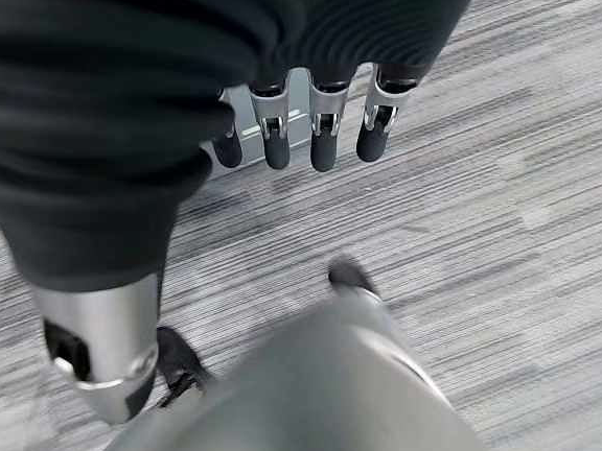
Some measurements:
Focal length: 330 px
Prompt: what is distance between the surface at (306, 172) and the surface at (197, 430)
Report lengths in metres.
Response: Best guess: 0.487 m.

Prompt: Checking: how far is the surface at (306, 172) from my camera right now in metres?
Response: Looks like 0.579 m.

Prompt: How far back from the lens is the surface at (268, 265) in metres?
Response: I'd say 0.556 m.

